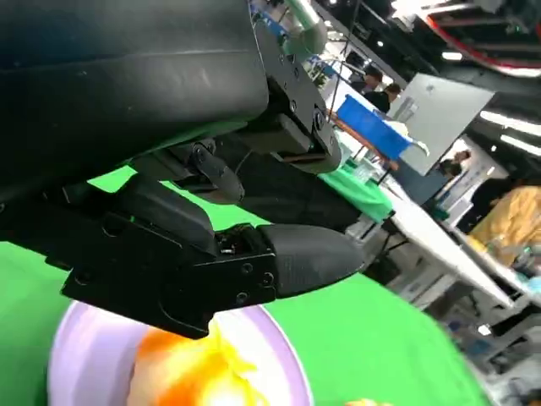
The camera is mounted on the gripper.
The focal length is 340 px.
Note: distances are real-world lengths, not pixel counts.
The distance from pixel x=492, y=37 to pixel x=492, y=353 is 15.4 feet.
In this image, the depth of pixel x=489, y=164 is roughly 15.8 feet.
Depth-wise, of pixel x=336, y=190 and pixel x=396, y=56, the nearer is pixel x=336, y=190.
The photo places pixel x=492, y=353 at a depth of 8.3 feet.
The real-world distance between pixel x=489, y=164 and pixel x=500, y=143 is approximately 1.8 feet.
Looking through the camera, pixel x=492, y=37 is about 16.2 feet away.
The distance separating pixel x=396, y=56 and pixel x=235, y=370 is roughly 21.3 feet.
Looking through the camera, pixel x=500, y=143 is about 16.7 feet away.
